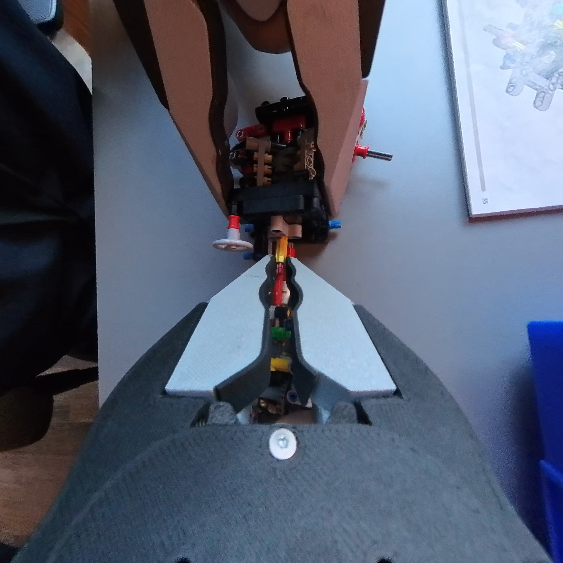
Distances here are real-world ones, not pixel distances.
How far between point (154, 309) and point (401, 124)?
0.24 metres

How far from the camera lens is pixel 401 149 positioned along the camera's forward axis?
16.1cm

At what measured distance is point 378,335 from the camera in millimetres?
82

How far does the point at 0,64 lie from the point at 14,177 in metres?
0.08

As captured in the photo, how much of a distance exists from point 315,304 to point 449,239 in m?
0.11

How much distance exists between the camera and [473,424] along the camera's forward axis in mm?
135

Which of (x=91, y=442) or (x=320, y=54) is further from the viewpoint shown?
(x=320, y=54)

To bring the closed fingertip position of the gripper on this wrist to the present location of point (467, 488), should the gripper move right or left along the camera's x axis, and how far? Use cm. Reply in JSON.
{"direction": "right", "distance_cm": 3.7}

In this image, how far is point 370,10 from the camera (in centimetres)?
8.3

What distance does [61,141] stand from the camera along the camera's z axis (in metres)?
0.22

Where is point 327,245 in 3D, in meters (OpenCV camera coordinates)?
(0.033, -0.026, 0.169)

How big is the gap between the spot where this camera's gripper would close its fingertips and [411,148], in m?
0.12

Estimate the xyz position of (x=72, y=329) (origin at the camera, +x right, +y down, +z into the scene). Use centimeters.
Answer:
(-23.0, 5.3, 25.9)

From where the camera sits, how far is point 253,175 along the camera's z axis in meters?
0.16

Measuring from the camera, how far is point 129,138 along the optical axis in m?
0.23

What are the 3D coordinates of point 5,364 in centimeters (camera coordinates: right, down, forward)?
(-23.5, 7.1, 20.1)

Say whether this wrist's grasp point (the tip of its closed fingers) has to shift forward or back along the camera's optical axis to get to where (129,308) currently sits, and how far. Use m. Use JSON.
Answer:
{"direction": "forward", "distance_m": 0.060}

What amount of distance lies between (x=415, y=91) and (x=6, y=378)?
0.40m

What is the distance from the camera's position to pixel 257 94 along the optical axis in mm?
198

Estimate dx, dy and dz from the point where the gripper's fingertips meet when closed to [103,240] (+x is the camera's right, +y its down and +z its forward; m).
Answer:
(-0.173, -0.026, 0.077)

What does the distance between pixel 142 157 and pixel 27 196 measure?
9.8cm

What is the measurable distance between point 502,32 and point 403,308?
18.2 cm

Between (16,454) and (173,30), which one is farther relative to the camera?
(16,454)

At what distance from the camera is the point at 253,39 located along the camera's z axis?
12.8 centimetres

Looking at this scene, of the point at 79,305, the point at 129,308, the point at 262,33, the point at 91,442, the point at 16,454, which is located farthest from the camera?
the point at 16,454

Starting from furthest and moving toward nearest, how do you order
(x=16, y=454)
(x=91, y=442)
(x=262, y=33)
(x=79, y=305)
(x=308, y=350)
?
1. (x=16, y=454)
2. (x=79, y=305)
3. (x=262, y=33)
4. (x=308, y=350)
5. (x=91, y=442)

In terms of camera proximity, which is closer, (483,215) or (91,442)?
(91,442)
